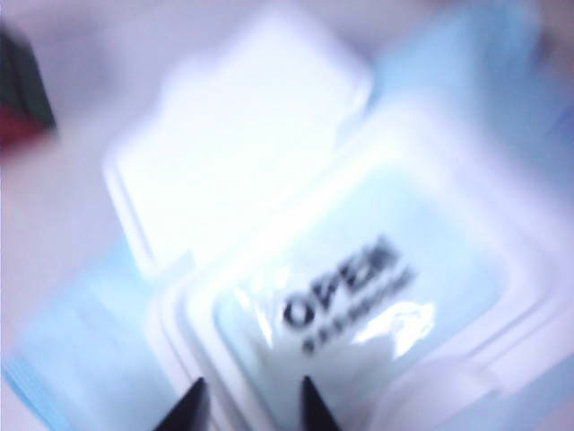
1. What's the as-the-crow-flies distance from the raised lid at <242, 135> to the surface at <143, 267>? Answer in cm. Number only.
5.8
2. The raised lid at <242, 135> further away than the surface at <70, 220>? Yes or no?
No.
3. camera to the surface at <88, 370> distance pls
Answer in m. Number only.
0.138
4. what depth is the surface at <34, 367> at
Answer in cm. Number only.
14.3
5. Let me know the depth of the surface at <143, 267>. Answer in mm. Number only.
143
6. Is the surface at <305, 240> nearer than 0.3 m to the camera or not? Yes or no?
Yes.
